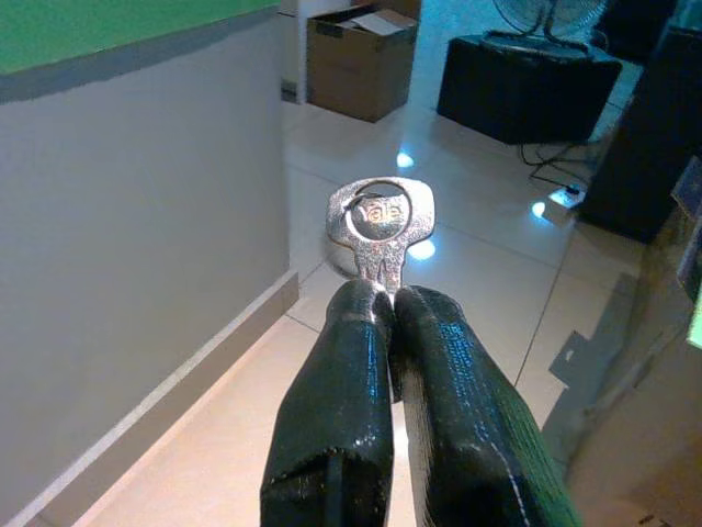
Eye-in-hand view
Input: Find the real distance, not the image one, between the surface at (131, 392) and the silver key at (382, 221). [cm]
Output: 72.8 cm
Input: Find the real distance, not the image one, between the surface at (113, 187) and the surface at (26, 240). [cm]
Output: 10.8 cm
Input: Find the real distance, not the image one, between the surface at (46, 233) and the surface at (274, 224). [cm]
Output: 43.0 cm
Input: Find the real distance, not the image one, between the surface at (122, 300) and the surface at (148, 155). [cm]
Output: 20.5 cm
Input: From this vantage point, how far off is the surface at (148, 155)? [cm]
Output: 54.6 cm
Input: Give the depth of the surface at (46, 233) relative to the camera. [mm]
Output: 477 mm
